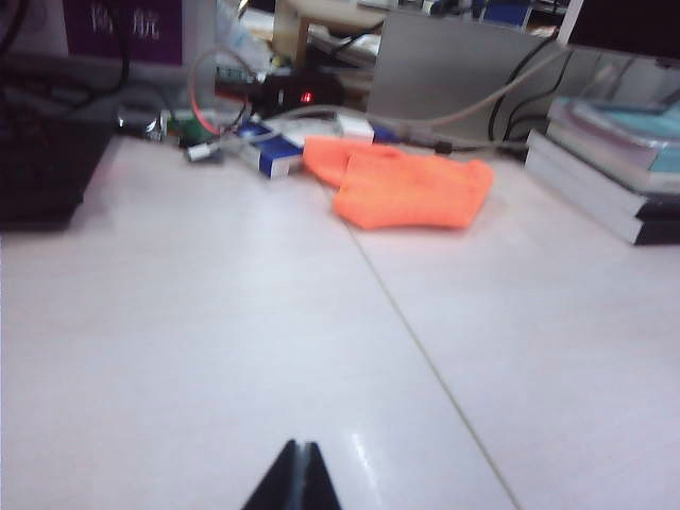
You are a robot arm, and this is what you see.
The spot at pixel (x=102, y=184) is 0 cm above the table.
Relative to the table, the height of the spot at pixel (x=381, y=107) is 5 cm.
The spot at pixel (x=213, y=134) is 2 cm above the table.
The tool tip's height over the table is 14 cm.
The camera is 23 cm above the table.
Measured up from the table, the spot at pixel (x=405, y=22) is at 15 cm.
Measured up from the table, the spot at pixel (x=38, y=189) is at 3 cm.
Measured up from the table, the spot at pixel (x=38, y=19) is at 11 cm.
